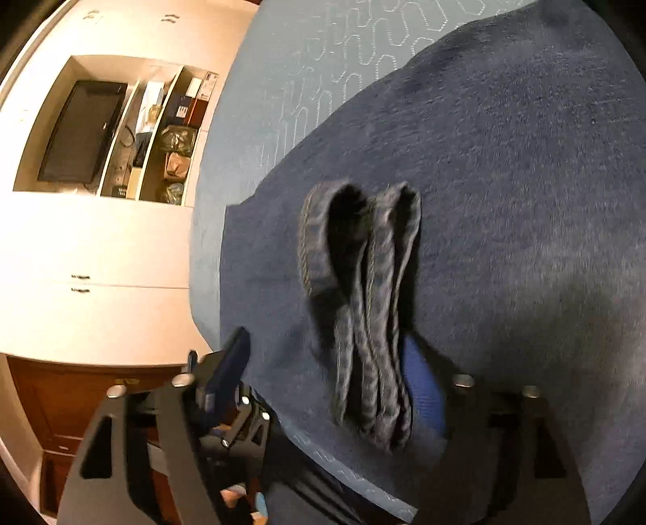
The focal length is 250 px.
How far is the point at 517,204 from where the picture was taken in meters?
0.09

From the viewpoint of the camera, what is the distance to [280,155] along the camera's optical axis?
277mm

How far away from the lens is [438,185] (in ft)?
0.42

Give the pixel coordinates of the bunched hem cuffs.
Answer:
(363,299)

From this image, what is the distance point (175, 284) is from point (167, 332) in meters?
0.32

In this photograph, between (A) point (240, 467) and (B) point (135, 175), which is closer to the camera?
(A) point (240, 467)

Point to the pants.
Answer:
(505, 202)

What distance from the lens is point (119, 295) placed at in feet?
3.57

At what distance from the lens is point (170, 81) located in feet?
3.63

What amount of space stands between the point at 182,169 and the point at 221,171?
1.12 m

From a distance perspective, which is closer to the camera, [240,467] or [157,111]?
[240,467]

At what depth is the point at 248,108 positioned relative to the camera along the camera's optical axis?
0.39 meters

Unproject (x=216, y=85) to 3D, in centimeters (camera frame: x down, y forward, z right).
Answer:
(-124.3, 124.2, -74.4)

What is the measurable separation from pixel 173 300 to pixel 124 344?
1.511 feet

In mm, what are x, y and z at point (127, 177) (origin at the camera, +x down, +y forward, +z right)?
(-625, 1227, -1363)

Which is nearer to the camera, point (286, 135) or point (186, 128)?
point (286, 135)

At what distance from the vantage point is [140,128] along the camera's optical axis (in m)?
1.06

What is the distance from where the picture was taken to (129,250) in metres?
1.11

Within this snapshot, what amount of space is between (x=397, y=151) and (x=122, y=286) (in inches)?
61.64
